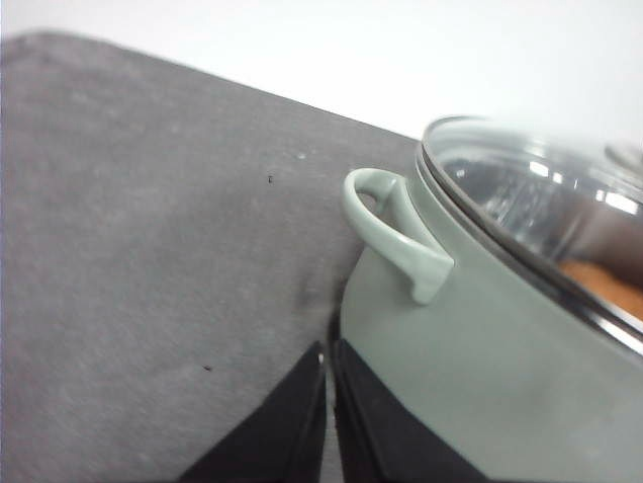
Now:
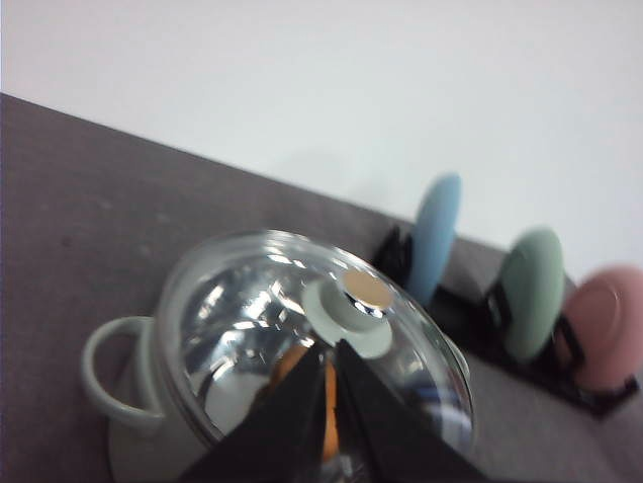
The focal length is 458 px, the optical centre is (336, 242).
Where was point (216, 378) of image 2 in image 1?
hidden
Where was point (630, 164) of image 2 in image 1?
out of view
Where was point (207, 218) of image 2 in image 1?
hidden
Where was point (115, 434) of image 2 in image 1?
[356, 325]
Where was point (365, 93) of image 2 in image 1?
[567, 43]
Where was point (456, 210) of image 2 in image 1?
out of view
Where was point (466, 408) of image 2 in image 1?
out of view
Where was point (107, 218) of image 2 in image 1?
[303, 165]
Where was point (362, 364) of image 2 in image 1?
on the gripper
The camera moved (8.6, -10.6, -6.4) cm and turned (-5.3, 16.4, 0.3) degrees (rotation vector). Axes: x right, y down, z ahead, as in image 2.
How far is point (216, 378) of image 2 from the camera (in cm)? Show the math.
Match in image 1: hidden, so can't triangulate
Estimated depth ≈ 38.9 cm
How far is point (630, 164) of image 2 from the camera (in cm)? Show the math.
Match in image 1: out of view, so can't triangulate
Estimated depth ≈ 105.1 cm
